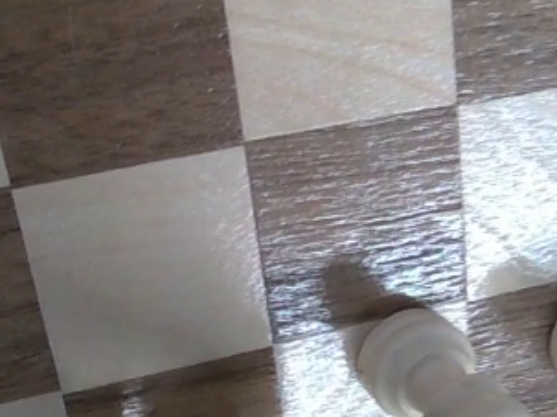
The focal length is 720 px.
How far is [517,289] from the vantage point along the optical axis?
0.113 m

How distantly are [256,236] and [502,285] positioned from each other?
1.57 inches

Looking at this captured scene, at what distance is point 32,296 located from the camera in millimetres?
93

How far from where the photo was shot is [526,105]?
0.346ft

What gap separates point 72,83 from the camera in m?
0.088

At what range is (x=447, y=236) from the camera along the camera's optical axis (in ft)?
0.352

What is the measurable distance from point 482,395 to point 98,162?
0.183 feet

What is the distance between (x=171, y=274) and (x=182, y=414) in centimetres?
2.2

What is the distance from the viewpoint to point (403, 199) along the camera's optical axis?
0.341ft

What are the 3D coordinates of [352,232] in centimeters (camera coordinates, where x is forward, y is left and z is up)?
(10.3, -1.0, -0.3)

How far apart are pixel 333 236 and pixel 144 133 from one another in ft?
0.099

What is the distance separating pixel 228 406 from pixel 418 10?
0.201ft

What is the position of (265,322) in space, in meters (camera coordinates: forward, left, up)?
(0.103, 0.002, -0.016)

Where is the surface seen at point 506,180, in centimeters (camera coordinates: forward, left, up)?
(10.8, -3.3, 0.4)

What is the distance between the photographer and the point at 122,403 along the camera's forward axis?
0.329 feet

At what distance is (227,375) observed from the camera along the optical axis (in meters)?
0.103

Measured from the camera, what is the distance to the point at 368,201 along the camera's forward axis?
10.3 cm

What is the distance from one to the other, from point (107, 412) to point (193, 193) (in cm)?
3.4

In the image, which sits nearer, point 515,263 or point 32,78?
point 32,78
